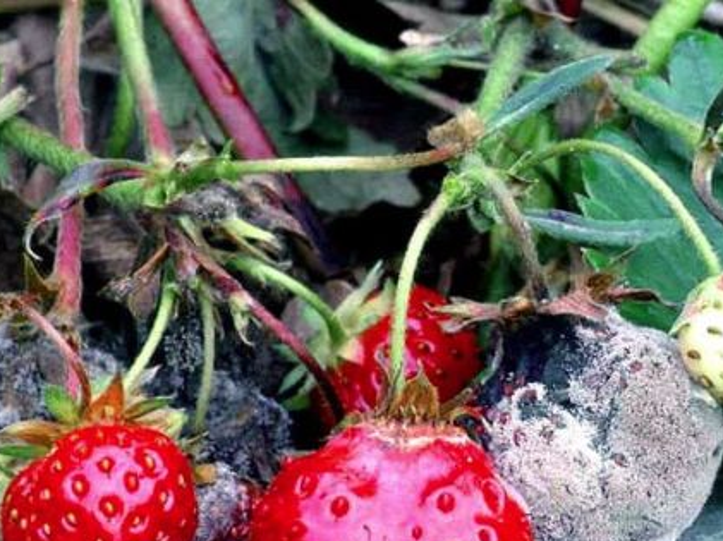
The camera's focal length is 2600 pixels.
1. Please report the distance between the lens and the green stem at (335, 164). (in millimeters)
Approximately 330mm
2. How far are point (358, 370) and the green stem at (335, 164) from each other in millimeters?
Approximately 42mm
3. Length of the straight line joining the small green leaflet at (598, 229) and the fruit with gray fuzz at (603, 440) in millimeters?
Approximately 28mm
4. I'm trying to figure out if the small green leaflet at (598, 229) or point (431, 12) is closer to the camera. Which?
The small green leaflet at (598, 229)
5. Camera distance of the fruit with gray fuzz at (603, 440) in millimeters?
Approximately 334mm
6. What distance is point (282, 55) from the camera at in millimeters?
Approximately 437mm
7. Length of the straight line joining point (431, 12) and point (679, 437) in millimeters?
Approximately 143mm
